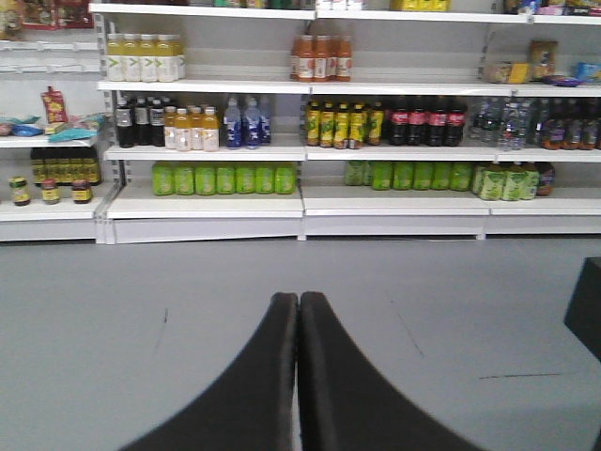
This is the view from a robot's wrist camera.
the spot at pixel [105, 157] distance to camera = 2109 millimeters
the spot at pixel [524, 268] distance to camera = 2084 millimeters
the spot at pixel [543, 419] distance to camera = 1301 millimeters
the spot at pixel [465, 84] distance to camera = 2246 millimeters
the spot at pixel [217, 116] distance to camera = 2111 millimeters
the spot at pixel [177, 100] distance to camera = 2211 millimeters
